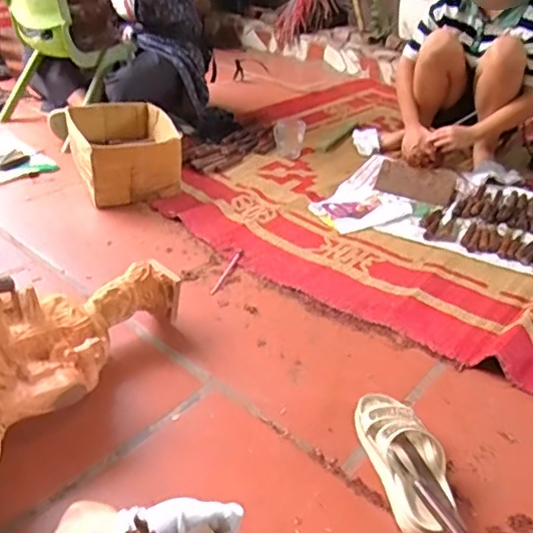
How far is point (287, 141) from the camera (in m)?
1.728
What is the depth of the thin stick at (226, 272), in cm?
117.7
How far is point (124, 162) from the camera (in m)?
1.444
